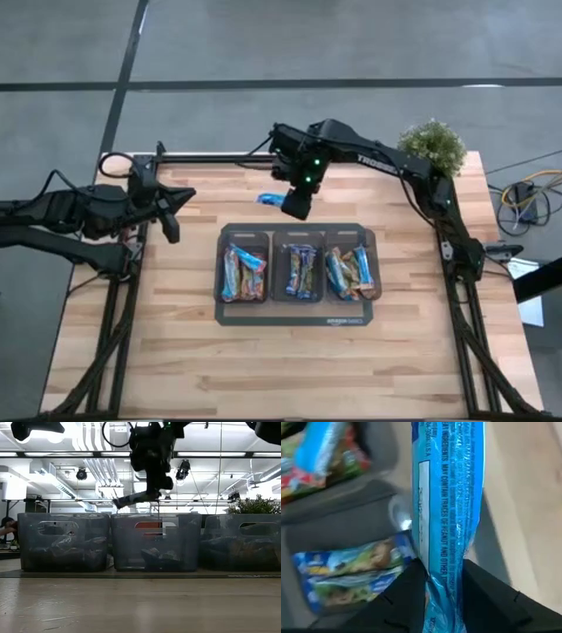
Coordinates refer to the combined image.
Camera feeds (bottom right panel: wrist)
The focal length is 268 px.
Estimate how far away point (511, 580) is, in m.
0.27
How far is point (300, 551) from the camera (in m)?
0.32
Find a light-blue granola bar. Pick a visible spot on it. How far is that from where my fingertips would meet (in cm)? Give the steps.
Where the fingertips would meet: pixel (447, 573), depth ≈ 10.9 cm
Light-blue granola bar: pixel (447, 489), depth ≈ 9.2 cm
Ahead = object depth - fingertip depth = 9.2 - 10.9 = -1.7 cm
Right of the fingertips ≈ -0.2 cm
Down from the fingertips ≈ -3.2 cm
Straight-line distance = sqrt(ahead^2 + right^2 + down^2) = sqrt((-1.7)^2 + (-0.2)^2 + (-3.2)^2) = 3.6 cm
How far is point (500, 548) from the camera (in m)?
0.27
